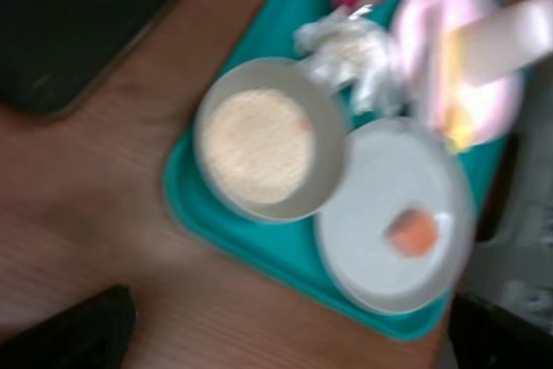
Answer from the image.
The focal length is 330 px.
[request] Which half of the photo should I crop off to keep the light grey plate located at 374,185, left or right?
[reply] Left.
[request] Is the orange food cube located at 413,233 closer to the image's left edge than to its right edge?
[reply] No.
